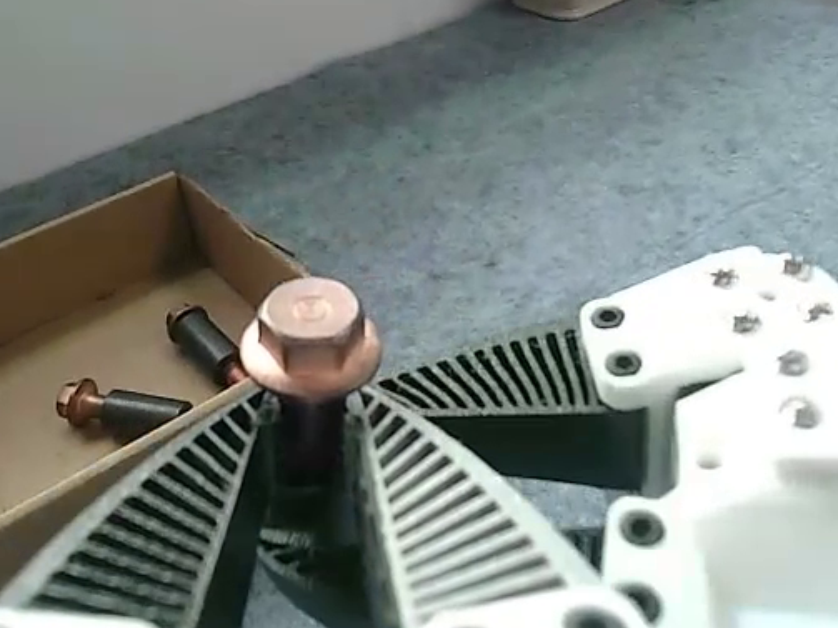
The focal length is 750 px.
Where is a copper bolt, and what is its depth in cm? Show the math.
Location: (310, 345)
Edge pixels: (310, 279), (310, 398)
Apparent span = 398 - 279 = 119 px
Physical span ≈ 1.8 cm
Depth = focal length * physical span / apparent span = 750 * 1.8 / 119 = 11.3 cm
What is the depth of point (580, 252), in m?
0.384
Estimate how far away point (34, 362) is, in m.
0.352
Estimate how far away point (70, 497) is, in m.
0.234
